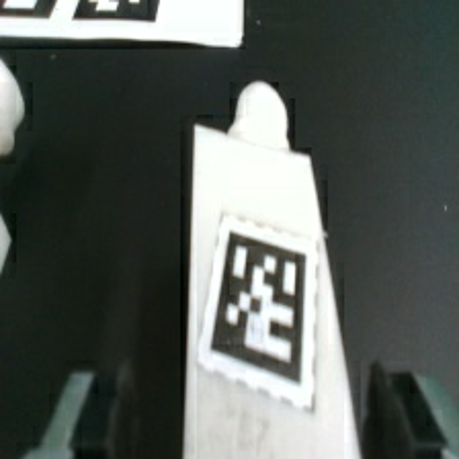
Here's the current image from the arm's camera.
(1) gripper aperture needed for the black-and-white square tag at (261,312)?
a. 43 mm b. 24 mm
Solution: b
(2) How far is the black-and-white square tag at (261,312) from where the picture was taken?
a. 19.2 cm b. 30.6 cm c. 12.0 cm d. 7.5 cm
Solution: d
